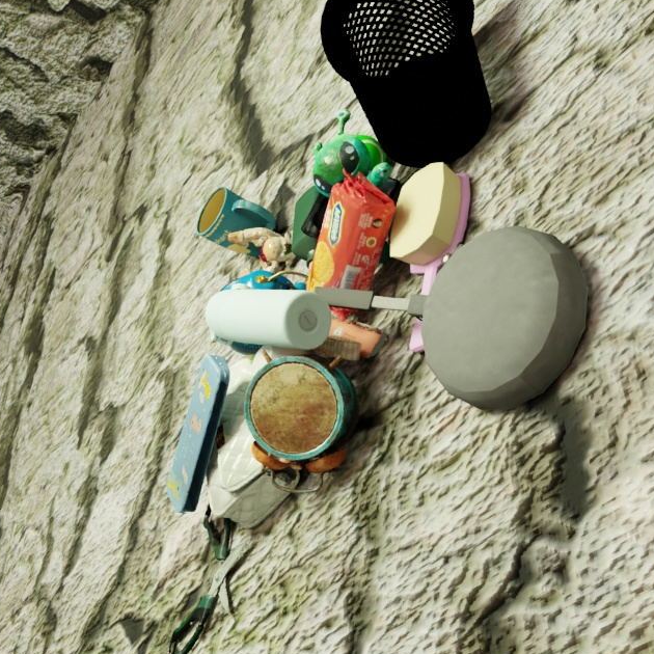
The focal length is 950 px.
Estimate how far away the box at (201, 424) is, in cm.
118.1
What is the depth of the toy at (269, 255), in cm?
140.0
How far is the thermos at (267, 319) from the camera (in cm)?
111.8
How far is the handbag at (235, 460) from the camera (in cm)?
118.5
